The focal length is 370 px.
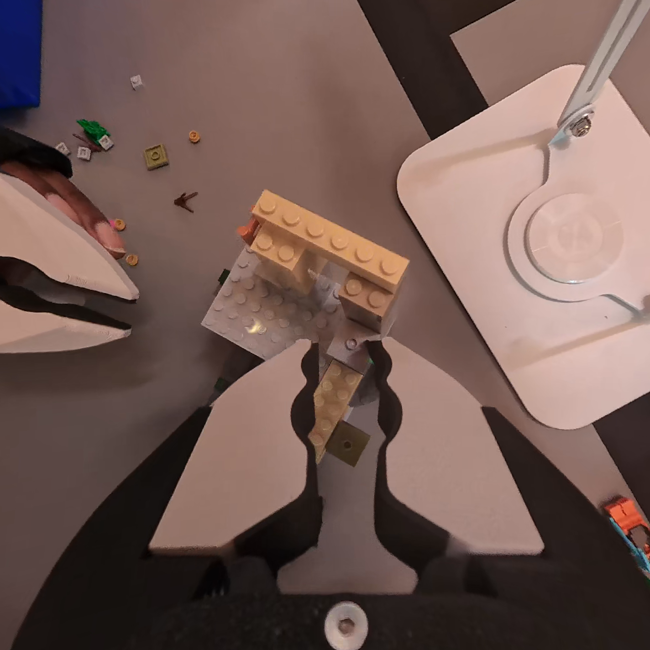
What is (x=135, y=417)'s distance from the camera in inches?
11.03

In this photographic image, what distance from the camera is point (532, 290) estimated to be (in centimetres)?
24.9

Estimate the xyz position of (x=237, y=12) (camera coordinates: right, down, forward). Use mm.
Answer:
(-67, -242, 332)

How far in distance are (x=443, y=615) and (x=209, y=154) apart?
13.12 inches

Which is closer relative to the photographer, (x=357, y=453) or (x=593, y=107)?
(x=357, y=453)

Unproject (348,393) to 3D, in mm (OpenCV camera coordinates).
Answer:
(12, 33, 166)

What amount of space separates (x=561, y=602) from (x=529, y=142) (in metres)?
0.30

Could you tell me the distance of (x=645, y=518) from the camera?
215 mm

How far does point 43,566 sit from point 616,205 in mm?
488

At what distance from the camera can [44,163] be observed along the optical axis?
0.18m

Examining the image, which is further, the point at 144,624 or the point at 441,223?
the point at 441,223

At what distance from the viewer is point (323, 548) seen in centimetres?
24.1

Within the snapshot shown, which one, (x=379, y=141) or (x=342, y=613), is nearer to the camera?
(x=342, y=613)

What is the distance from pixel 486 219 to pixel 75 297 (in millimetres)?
308

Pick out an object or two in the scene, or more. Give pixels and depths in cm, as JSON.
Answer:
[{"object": "small grey brick", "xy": [347, 343], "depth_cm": 14.4}, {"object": "tan arch", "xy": [330, 250], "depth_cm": 11.0}]

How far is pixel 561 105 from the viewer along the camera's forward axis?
27.4 cm

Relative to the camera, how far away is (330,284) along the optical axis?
0.578ft

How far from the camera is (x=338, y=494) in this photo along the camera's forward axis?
24.7 cm
